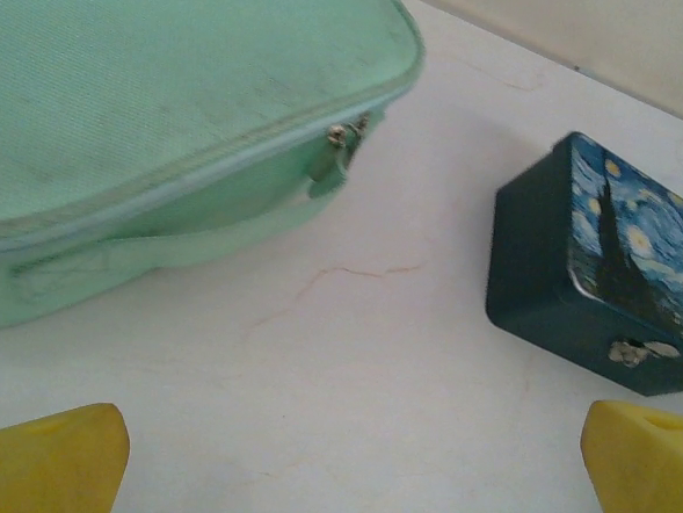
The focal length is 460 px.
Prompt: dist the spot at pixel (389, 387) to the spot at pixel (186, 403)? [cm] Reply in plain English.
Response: 11 centimeters or so.

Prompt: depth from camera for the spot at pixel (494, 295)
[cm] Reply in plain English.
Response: 31 centimeters or so.

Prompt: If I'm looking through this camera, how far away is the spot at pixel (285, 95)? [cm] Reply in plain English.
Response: I'd estimate 19 centimeters.

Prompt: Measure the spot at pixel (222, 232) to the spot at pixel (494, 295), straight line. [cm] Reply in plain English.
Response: Roughly 19 centimeters.

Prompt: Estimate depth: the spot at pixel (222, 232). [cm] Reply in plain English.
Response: Roughly 20 centimeters from the viewpoint.

